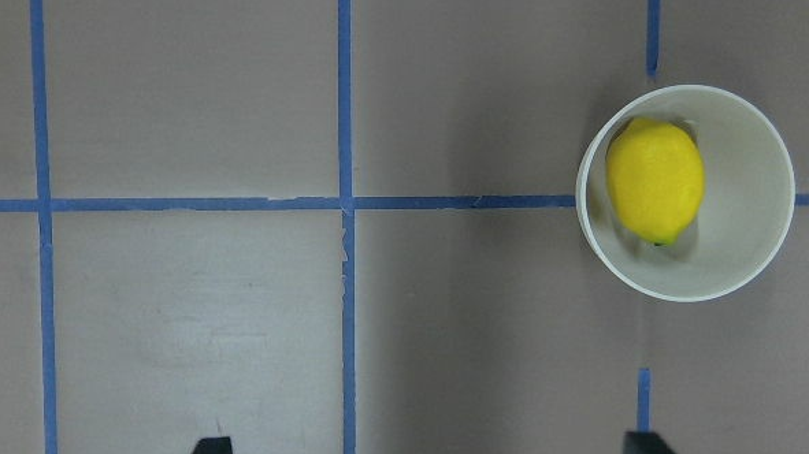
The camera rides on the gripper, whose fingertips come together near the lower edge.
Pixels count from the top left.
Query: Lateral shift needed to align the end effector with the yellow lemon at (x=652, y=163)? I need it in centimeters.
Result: Right 18.3 cm
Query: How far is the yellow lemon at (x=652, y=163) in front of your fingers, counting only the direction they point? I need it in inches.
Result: 11.9 in
